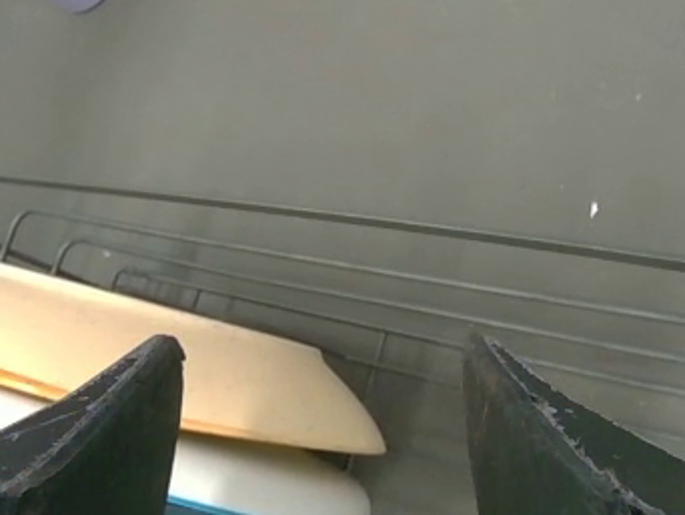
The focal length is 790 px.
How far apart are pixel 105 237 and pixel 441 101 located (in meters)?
0.217

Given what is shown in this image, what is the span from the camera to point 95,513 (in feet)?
0.309

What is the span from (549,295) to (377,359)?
8.2 cm

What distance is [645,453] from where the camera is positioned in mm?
92

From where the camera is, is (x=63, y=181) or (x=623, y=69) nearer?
(x=623, y=69)

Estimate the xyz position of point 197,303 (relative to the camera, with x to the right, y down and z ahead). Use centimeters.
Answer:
(-7.7, 2.4, 41.6)

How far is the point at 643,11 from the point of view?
338 millimetres

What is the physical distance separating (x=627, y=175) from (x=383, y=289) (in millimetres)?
117

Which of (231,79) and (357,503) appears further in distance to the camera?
(231,79)

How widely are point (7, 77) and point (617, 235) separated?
0.446 m

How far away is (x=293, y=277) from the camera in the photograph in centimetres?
39.0

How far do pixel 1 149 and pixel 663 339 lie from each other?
44.7 centimetres

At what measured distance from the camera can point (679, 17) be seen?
329 mm

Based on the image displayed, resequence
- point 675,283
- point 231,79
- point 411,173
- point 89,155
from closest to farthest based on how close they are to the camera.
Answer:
point 675,283 → point 411,173 → point 231,79 → point 89,155

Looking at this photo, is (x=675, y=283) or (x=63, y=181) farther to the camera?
(x=63, y=181)

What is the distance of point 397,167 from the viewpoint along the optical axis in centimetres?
37.8

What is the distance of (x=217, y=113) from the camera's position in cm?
44.8

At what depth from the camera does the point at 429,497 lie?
1.066 ft

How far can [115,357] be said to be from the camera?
0.204 meters

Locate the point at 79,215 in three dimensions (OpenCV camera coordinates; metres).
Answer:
(-0.161, -0.026, 0.479)

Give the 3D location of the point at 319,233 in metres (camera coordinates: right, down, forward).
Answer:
(-0.011, -0.012, 0.389)

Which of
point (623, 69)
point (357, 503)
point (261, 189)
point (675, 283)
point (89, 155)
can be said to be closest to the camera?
point (357, 503)

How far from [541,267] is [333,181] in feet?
0.384
